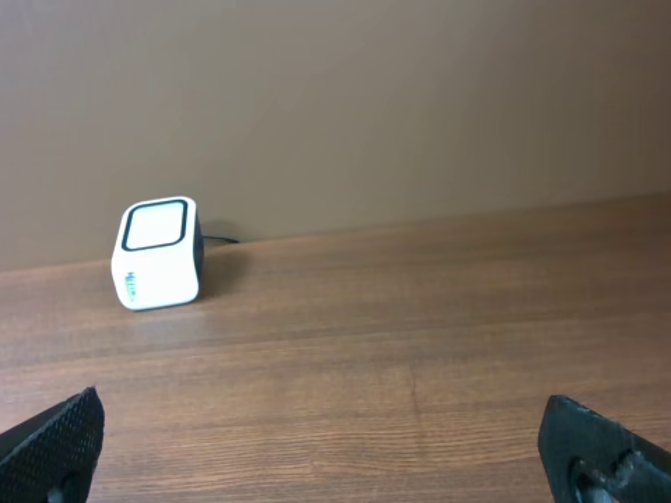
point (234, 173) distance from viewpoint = 59.3 cm
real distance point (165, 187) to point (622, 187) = 62.2 cm
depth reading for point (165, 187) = 59.6 cm
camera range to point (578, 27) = 53.6 cm
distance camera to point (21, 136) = 55.5 cm
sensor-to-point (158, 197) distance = 60.2 cm
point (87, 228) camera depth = 61.5 cm
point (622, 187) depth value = 63.2 cm
